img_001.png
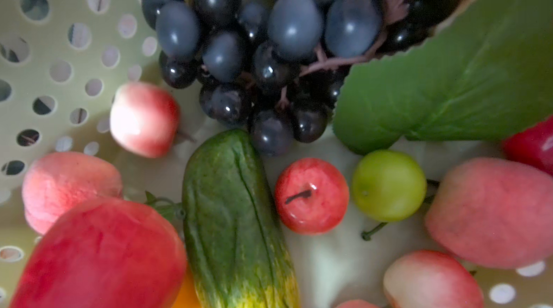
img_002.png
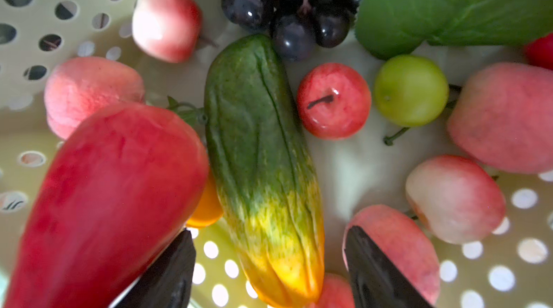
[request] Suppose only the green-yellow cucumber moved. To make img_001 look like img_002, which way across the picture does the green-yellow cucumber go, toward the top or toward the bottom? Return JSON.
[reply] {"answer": "toward the top"}
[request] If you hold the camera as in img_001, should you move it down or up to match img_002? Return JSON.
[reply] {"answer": "down"}
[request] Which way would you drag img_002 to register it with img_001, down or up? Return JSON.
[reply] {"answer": "down"}
